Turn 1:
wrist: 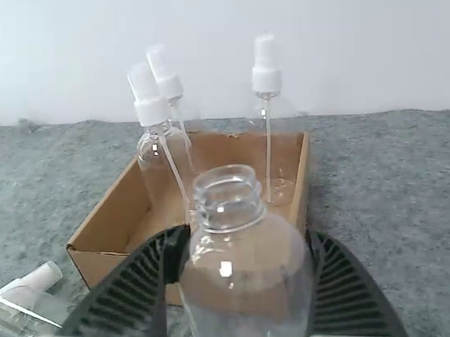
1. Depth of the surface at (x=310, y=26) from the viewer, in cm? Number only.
38.5
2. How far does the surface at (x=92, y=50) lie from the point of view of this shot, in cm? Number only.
46.0
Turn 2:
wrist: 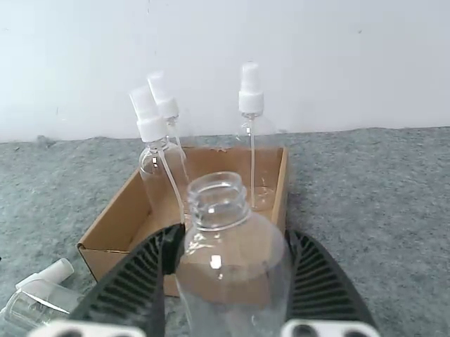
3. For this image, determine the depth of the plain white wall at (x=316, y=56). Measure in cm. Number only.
38.6
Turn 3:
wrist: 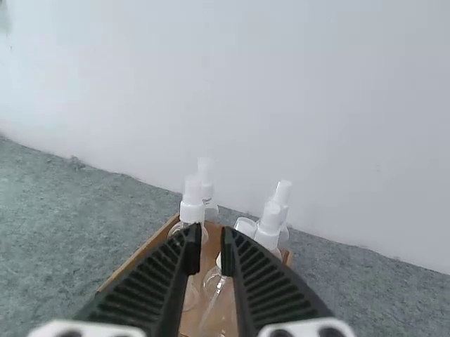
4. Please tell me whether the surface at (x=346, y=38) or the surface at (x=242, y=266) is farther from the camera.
surface at (x=346, y=38)
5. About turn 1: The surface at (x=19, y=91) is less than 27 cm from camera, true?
No.
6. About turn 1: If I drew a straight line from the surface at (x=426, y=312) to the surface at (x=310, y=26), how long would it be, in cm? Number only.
29.0
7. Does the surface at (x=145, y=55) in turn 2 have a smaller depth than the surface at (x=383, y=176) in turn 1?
No.
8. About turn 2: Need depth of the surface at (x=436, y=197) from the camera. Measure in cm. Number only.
29.2
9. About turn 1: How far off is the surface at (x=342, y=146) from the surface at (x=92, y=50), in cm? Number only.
32.3
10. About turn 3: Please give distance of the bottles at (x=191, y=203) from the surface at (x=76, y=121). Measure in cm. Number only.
36.1
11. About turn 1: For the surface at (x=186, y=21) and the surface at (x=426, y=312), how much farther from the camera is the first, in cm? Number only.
19.0
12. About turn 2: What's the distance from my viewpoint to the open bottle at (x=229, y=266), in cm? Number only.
10.8
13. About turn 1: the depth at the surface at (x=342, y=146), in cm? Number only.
36.6
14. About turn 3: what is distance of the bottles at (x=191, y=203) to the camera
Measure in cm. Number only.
32.6
